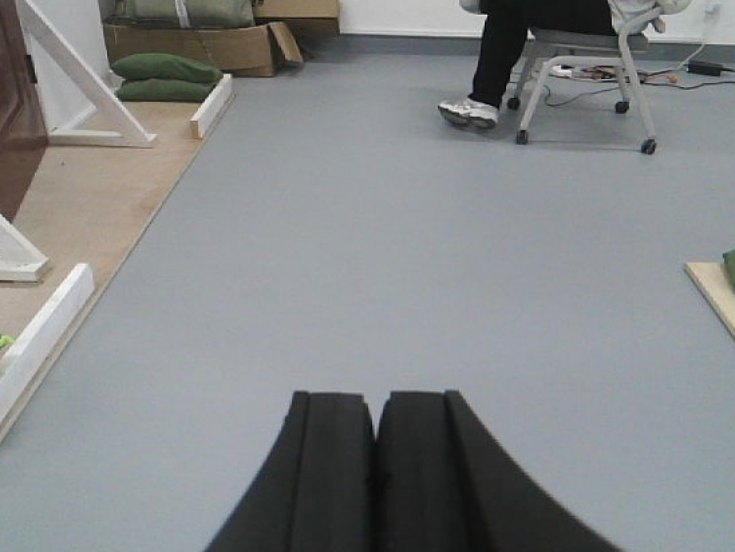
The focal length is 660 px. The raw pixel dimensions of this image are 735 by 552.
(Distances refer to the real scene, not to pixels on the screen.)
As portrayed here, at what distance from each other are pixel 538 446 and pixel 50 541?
89.9 cm

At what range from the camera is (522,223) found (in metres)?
2.150

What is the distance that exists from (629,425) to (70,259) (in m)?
1.506

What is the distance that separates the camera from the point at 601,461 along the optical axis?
4.274 ft

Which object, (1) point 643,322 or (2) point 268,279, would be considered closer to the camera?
(1) point 643,322

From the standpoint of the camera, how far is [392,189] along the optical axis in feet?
7.701

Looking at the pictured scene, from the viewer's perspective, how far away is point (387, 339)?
161.7cm

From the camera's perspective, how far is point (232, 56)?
11.180 feet

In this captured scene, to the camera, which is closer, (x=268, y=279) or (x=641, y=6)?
(x=268, y=279)

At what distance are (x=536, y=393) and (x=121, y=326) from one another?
99.9cm

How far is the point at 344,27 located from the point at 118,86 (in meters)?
1.393

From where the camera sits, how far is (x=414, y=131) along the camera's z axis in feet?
9.336

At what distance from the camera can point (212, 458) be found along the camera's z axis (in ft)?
4.229

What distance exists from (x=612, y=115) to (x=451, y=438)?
324.8cm

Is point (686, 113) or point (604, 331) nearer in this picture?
point (604, 331)

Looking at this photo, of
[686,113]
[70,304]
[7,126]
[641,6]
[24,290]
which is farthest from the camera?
[686,113]

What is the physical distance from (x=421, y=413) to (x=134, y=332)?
1.603 meters

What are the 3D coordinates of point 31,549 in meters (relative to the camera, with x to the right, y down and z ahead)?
(-0.552, 0.451, 1.114)

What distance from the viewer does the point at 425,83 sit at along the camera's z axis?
11.294 feet

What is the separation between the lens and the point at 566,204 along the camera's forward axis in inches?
89.40

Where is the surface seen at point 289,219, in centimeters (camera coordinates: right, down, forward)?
(-25.0, -18.3, 213.7)

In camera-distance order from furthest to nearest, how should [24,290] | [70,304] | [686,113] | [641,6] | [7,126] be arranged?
[686,113], [641,6], [7,126], [24,290], [70,304]

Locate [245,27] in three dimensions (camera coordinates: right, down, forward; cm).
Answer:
(-61.7, -125.9, 336.5)
